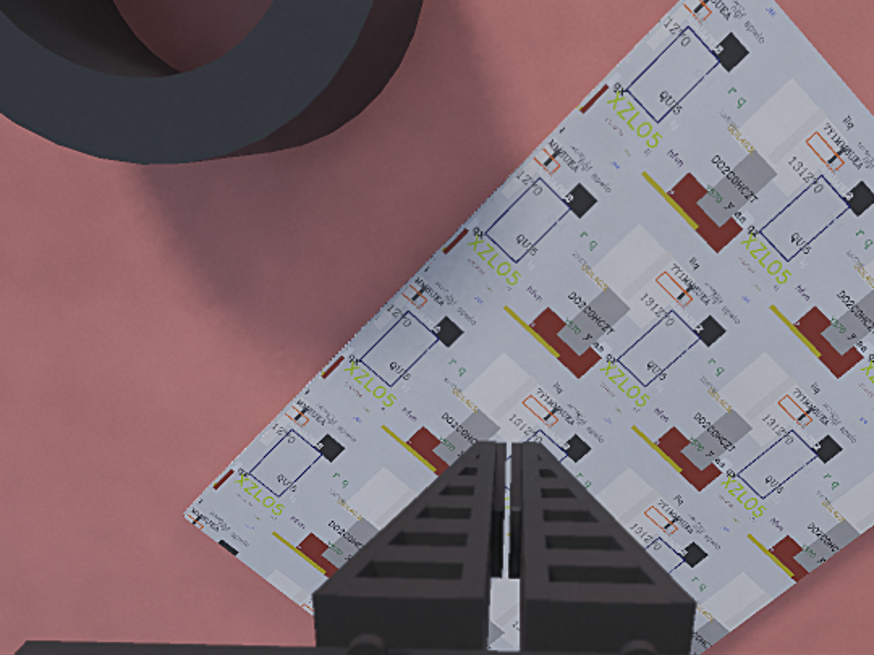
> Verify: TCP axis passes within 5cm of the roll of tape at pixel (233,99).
No
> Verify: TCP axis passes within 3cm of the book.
No
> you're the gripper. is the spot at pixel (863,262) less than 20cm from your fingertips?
Yes
